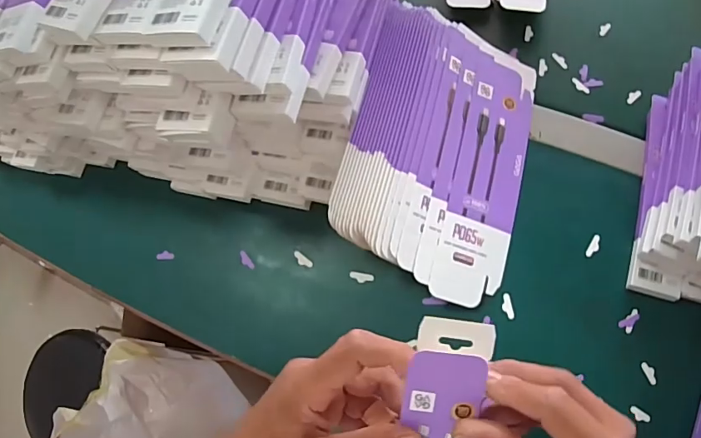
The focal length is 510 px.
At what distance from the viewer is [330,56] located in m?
0.40

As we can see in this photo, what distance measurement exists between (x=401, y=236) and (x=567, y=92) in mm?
241

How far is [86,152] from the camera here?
538mm

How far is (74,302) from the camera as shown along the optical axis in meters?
1.42

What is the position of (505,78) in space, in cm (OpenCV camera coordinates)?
(15.4, -14.0, 47.8)

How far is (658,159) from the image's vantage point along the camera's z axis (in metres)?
0.41

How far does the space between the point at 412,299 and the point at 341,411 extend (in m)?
0.13

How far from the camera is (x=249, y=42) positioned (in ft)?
1.09

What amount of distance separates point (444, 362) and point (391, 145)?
0.21 metres

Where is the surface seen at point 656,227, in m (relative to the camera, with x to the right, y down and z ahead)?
(0.259, 0.004, 0.376)

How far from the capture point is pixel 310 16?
1.253ft

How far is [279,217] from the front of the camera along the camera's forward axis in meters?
0.49

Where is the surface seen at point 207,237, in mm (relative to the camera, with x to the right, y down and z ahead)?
(-148, 19, 512)

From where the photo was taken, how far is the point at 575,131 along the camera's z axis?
0.46 metres

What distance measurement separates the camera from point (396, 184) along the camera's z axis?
0.43 metres
